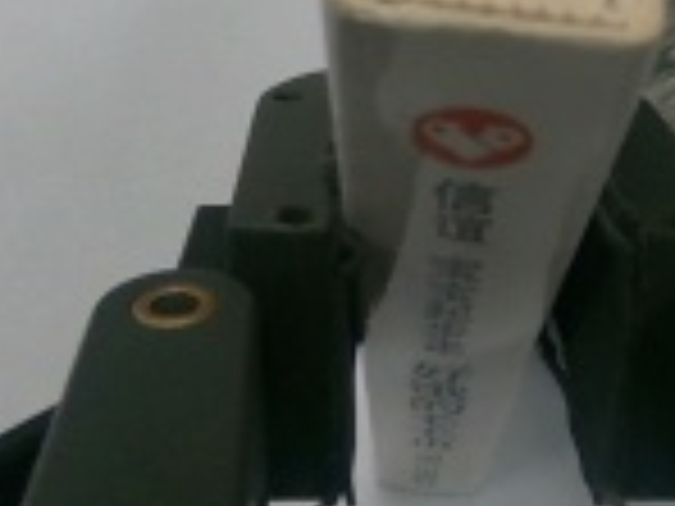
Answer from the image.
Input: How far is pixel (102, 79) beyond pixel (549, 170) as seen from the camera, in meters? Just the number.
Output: 0.128
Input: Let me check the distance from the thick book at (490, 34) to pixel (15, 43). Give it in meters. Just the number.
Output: 0.166
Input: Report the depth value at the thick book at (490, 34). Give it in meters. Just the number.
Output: 0.057
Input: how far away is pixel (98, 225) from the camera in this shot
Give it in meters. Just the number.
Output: 0.185
